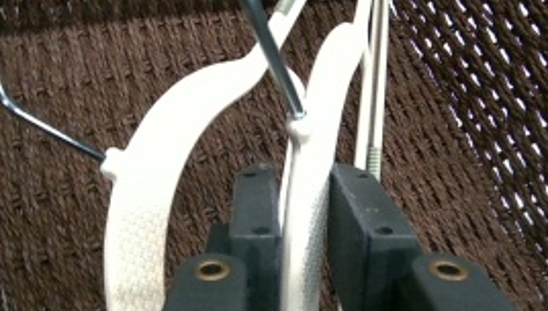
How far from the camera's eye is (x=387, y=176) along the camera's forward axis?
24.1 centimetres

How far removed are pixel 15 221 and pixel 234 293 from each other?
152 mm

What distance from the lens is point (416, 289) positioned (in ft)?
0.225

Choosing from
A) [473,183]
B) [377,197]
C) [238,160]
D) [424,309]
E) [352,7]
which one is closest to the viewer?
[424,309]

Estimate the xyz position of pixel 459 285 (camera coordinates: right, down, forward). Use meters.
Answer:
(0.028, 0.020, 0.067)

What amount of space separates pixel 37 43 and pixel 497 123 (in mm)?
241

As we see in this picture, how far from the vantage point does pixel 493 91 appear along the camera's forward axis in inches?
9.46

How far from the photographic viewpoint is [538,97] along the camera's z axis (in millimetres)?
218

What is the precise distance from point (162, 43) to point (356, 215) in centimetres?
18.3

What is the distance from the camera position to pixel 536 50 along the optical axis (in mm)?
214

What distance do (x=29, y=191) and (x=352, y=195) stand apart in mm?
153

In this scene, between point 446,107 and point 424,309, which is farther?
point 446,107

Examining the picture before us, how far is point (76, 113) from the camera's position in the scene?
0.673ft

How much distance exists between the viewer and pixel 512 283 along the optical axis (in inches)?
9.18

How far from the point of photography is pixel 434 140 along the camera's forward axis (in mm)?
259

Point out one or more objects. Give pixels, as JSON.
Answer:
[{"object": "cream hanger", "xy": [303, 262]}]

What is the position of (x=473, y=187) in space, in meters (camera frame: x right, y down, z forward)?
(0.113, 0.018, 0.252)

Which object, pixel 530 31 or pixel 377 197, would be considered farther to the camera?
pixel 530 31
